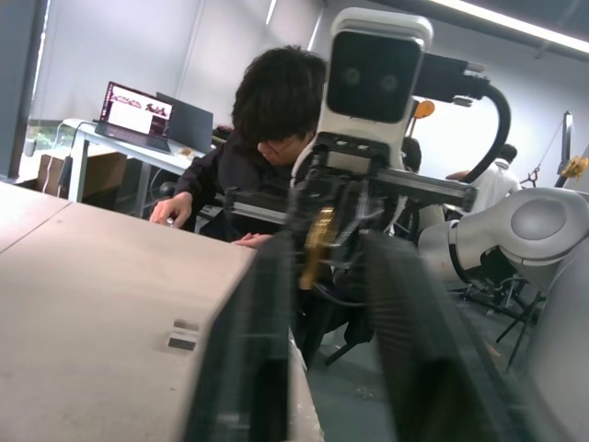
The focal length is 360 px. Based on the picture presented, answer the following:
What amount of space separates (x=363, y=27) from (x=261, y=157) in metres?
0.761

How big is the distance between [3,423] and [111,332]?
4.85 inches

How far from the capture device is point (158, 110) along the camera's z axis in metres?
1.525

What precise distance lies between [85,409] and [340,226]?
10.44 inches

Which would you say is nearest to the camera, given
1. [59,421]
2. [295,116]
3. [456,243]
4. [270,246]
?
[270,246]

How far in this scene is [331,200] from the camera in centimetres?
14.7

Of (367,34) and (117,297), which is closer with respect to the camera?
(367,34)

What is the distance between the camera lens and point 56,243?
19.54 inches

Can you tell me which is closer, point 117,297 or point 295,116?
point 117,297

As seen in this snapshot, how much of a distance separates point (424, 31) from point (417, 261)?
124mm

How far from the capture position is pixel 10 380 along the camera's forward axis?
275mm

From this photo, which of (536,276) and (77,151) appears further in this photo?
(77,151)

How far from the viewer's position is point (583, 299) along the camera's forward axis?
0.860 ft

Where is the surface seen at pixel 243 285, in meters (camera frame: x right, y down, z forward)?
(-0.011, 0.013, 0.075)

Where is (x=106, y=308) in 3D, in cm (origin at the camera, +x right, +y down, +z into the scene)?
(-21.0, 9.7, 40.0)

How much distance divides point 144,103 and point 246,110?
85.9 cm

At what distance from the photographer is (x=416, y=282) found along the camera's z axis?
0.239 feet

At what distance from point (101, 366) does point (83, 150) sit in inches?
52.24

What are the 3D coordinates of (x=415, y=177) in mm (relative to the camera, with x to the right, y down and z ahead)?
(58, -21, 174)

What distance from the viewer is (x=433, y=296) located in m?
0.069

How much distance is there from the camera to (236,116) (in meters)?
0.856

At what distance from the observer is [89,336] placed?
0.348 m

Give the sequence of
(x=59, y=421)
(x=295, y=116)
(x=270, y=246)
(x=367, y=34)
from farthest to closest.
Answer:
(x=295, y=116), (x=59, y=421), (x=367, y=34), (x=270, y=246)
